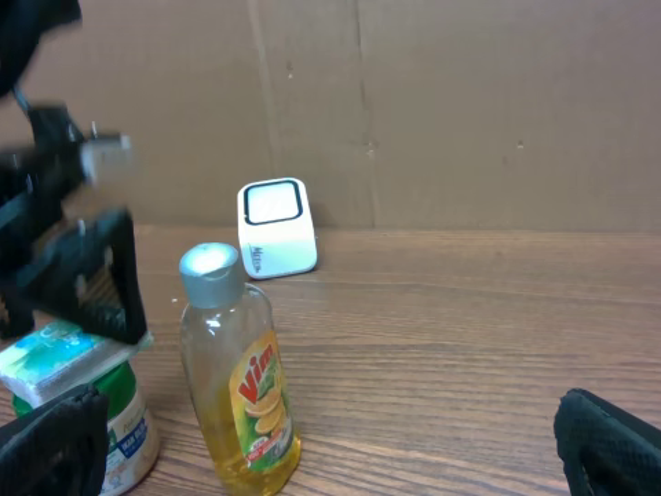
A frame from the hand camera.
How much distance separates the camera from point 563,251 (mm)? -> 525 millimeters
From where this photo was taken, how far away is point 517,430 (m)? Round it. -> 0.31 meters
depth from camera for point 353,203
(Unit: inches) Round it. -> 26 inches
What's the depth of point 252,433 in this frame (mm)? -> 261 millimeters
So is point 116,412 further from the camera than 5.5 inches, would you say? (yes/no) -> yes
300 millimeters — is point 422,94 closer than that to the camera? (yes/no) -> no
